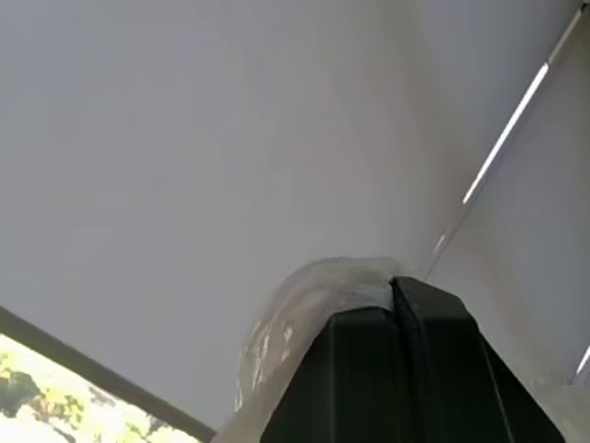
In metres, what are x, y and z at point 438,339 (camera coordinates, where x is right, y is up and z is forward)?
(0.016, -0.013, 0.072)

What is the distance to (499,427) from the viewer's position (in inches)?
2.48

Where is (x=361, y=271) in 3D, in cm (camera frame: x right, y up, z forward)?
(1.0, -0.8, 9.8)

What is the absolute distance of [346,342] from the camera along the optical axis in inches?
3.11

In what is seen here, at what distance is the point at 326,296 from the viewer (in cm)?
9.7

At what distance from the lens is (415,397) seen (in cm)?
6.6

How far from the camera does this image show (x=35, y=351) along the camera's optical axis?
0.929 meters

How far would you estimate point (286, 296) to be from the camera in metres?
0.102

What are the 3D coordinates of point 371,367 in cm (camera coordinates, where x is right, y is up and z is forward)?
(0.9, -1.7, 7.3)

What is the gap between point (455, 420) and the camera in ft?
0.208

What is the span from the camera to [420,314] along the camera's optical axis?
0.254 ft

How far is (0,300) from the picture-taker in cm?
87.8
